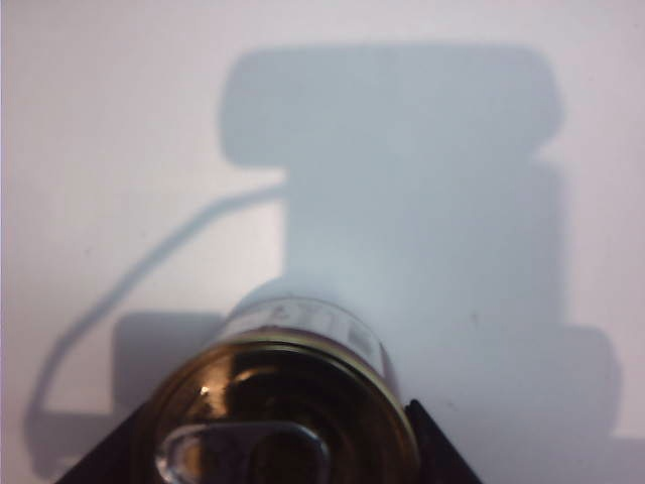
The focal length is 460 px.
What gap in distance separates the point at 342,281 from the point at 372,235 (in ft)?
0.047

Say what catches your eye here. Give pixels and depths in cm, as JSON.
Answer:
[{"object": "table", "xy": [121, 151], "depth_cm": 11.9}]

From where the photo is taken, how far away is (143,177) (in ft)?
0.392

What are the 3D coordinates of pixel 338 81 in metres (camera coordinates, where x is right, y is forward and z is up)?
(0.002, 0.113, 0.039)

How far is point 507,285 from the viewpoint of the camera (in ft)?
0.376

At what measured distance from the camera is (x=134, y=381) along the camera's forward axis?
0.412 feet

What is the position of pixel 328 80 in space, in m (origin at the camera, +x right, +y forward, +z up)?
(0.000, 0.113, 0.039)

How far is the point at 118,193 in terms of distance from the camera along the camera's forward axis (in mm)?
120

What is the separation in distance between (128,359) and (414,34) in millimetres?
112

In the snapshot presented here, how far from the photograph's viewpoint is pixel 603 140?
109 millimetres

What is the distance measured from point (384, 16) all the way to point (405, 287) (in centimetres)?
6.6

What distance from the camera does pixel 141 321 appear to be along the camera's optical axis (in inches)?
4.87

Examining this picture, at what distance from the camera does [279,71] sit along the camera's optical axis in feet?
0.373

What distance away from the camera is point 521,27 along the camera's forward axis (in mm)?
108

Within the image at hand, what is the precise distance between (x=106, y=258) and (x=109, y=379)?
0.033 metres
